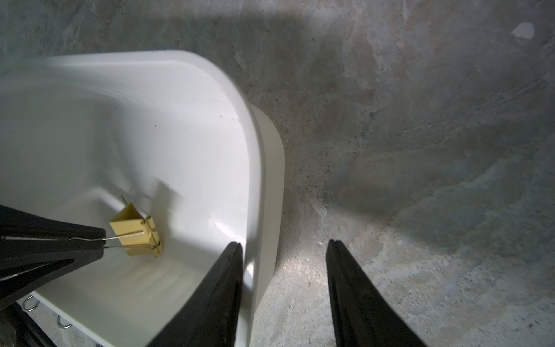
<question>Straight-line distance, pixel (x=130, y=301) to pixel (x=127, y=249), in centimetres? Return JSON.</question>
<answer>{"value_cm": 4.7}</answer>
<question>Distance of pixel (x=293, y=60) from the lens, in centimetres? Return JSON.</question>
<answer>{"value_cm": 14.1}</answer>
<question>Depth reading at pixel (x=127, y=249), in centimetres? Return JSON.</question>
<answer>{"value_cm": 17.9}</answer>
<question>Please tell me the depth of pixel (x=130, y=301) as seen from the camera. Answer in centimetres. Return JSON.</question>
<answer>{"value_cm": 14.9}</answer>
